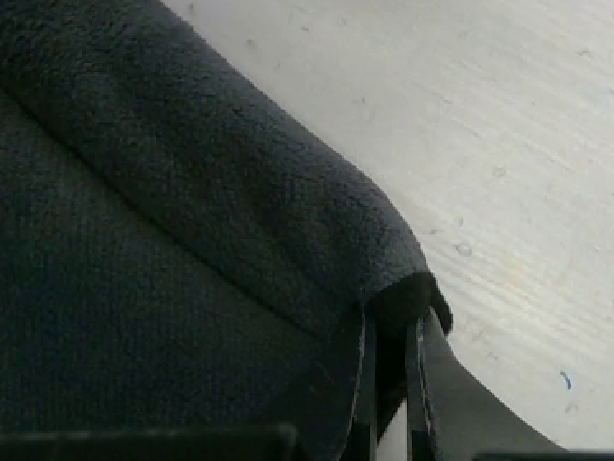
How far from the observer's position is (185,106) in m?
0.155

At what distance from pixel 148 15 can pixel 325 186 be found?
0.061 m

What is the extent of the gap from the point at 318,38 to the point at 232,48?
0.024m

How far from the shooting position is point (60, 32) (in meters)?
0.156

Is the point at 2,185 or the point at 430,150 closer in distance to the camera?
the point at 2,185

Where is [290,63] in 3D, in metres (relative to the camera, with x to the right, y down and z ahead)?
(-0.004, -0.046, 0.183)

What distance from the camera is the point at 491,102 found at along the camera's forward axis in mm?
184

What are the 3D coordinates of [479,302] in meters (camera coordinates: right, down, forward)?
(0.048, 0.020, 0.174)

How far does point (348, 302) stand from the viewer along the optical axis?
14.0 centimetres

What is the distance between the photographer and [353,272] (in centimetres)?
13.8

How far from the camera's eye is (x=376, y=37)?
0.609ft

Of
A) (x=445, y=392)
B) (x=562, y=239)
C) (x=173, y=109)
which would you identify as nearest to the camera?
(x=445, y=392)

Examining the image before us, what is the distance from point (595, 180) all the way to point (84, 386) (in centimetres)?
14.7

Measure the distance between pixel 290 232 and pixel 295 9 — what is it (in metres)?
0.074

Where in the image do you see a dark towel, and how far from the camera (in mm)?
(106,204), 161 mm

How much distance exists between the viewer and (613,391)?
0.171 m

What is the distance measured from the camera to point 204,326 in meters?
0.155

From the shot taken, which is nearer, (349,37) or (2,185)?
(2,185)
